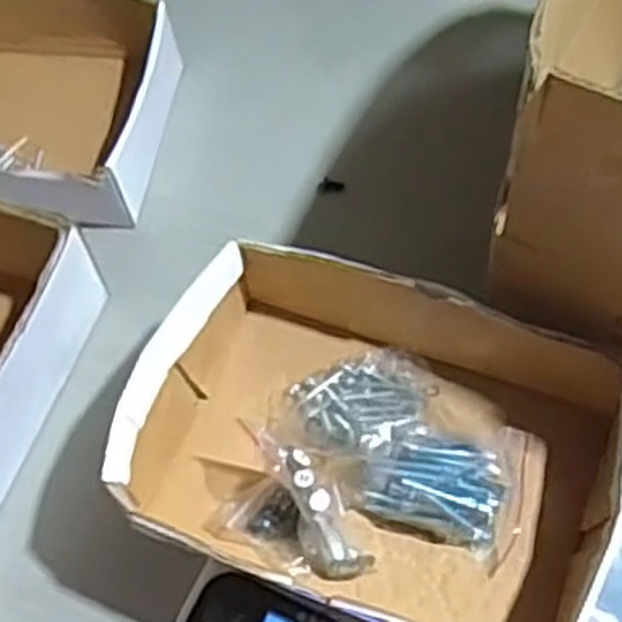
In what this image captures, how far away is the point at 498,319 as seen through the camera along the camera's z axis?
1.685ft

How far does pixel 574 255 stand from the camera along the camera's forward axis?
0.49 meters

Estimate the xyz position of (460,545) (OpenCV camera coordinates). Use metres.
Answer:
(0.080, 0.125, 0.519)

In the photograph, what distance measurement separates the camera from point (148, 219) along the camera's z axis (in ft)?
2.25

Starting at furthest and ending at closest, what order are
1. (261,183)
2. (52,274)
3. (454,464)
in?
(261,183)
(52,274)
(454,464)

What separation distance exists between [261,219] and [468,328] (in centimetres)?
22.2

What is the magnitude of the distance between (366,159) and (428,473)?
0.26m

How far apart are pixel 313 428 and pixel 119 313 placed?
7.19 inches

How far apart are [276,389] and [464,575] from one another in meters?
0.15

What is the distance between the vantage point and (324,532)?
510 mm

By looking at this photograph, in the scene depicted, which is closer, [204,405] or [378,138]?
[204,405]

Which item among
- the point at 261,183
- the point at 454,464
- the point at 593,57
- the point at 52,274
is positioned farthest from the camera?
the point at 261,183

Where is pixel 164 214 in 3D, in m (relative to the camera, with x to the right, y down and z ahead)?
(-0.104, -0.068, 0.689)

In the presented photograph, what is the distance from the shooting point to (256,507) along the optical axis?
1.731 ft

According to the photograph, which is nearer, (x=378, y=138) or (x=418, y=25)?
(x=378, y=138)

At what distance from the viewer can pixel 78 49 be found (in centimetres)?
75.1

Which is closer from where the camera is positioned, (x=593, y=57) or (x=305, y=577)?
(x=305, y=577)

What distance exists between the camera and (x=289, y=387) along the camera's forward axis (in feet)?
1.86

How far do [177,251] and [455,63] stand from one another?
0.787ft

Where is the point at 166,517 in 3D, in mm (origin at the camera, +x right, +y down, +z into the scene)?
(-78, 112, 532)

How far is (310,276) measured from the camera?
0.55 meters

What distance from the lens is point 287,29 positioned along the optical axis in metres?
0.77

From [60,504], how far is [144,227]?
0.20 metres
